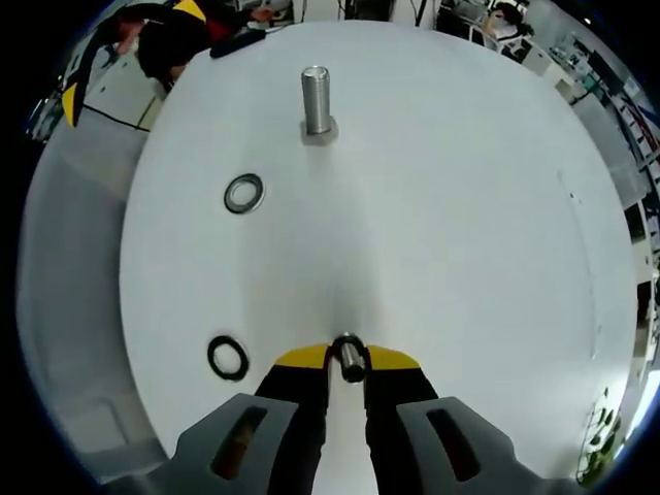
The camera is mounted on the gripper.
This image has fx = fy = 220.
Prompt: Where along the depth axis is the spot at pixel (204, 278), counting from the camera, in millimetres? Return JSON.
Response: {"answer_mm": 141}

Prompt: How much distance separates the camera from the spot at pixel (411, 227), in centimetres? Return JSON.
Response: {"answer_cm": 15.2}

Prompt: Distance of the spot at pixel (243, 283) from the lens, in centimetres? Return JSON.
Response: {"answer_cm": 14.1}

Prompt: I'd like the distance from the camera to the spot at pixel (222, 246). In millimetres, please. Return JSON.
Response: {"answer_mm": 147}

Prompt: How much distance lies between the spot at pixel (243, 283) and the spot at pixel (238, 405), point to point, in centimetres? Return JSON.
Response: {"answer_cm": 9.9}

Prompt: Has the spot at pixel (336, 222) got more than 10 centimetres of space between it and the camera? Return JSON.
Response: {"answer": true}

